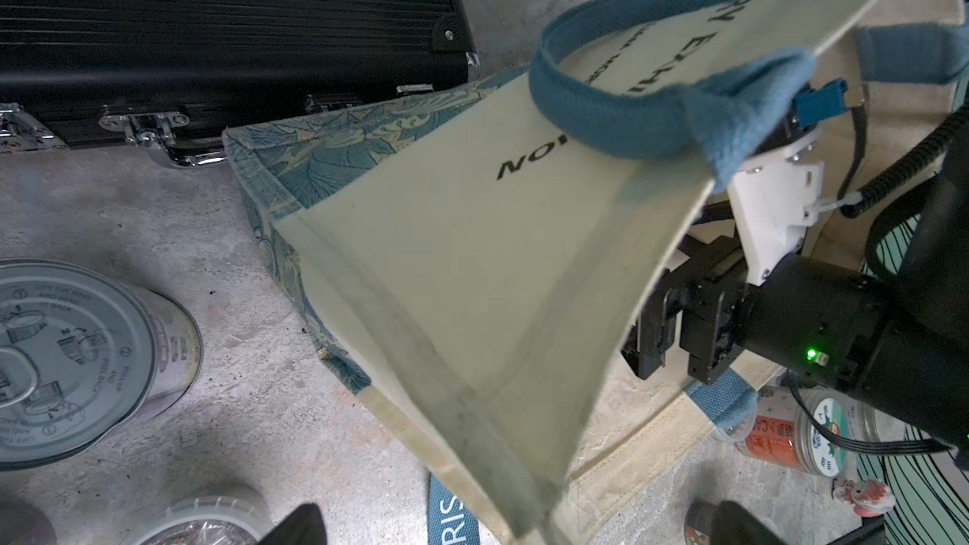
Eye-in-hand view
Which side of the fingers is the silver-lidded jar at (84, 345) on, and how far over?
Left: 173 millimetres
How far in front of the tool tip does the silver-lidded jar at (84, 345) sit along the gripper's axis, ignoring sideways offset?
67 millimetres
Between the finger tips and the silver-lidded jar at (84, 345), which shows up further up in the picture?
The silver-lidded jar at (84, 345)
